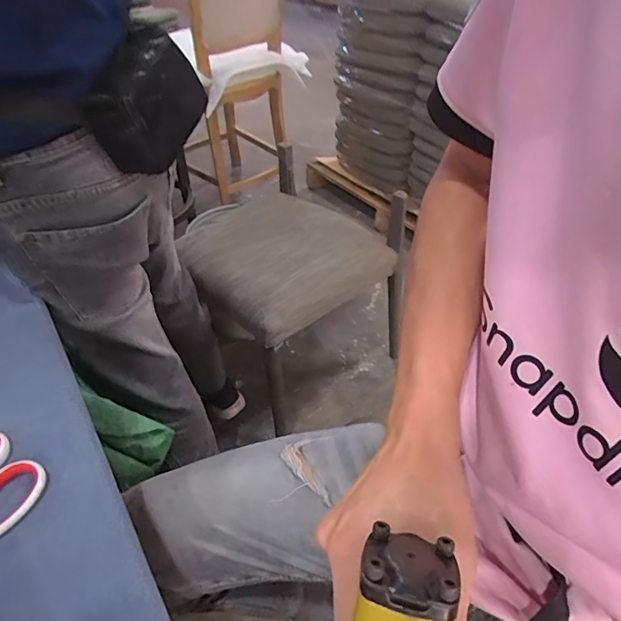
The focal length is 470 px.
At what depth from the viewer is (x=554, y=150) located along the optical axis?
24.5cm

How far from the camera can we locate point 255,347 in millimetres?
1483

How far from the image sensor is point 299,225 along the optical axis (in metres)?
1.205

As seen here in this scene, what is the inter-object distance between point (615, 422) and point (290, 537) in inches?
12.30

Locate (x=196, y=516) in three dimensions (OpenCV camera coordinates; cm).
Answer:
(-11.0, 19.9, 45.6)

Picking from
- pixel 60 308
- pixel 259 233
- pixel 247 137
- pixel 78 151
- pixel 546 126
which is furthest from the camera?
pixel 247 137

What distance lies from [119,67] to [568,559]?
23.88 inches

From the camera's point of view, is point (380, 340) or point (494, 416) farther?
point (380, 340)

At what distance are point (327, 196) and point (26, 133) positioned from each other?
1.675 meters

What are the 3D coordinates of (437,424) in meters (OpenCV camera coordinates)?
(0.080, 0.072, 0.298)

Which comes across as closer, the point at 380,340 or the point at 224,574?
the point at 224,574

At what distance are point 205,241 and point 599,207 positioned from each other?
3.520ft

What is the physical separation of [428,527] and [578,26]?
0.259m

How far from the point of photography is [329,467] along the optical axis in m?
0.475

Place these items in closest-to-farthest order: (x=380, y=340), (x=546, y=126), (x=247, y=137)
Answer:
1. (x=546, y=126)
2. (x=380, y=340)
3. (x=247, y=137)

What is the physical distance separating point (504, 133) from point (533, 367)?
143 mm

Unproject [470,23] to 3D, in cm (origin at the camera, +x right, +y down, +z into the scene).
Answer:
(10.3, -18.5, 30.5)

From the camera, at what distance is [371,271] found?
3.714 feet

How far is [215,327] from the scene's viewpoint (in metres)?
1.479

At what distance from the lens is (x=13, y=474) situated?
0.401 meters

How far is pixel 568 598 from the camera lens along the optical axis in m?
0.343

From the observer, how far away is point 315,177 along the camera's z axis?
216.5cm

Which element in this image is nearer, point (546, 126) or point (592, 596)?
point (546, 126)
